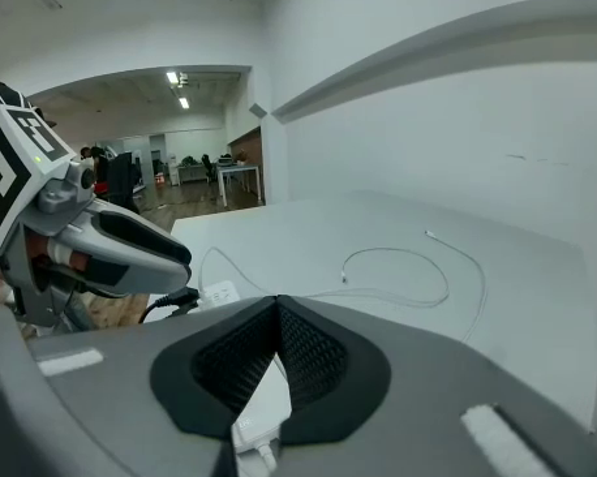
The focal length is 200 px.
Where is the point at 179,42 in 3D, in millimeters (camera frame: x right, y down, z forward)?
(-1501, -2408, 1437)

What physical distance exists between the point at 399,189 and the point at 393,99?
0.526 meters

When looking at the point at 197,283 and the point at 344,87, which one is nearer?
the point at 197,283

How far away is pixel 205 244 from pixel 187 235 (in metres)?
0.112

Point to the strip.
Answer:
(219, 293)

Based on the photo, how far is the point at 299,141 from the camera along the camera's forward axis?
208.2 cm

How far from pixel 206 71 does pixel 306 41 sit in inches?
65.76

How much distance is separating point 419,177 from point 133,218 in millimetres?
1139

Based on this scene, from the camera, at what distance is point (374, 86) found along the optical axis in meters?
0.962

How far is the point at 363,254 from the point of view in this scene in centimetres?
45.0

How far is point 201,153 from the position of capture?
506.9 cm

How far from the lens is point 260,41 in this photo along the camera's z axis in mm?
1835

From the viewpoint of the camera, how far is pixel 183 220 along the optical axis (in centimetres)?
69.3

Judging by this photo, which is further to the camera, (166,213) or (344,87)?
(166,213)

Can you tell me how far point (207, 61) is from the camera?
5.594ft

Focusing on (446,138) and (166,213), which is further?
(166,213)

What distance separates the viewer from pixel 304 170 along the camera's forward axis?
2122 millimetres

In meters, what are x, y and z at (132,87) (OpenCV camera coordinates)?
(-4.858, -4.166, 3.471)
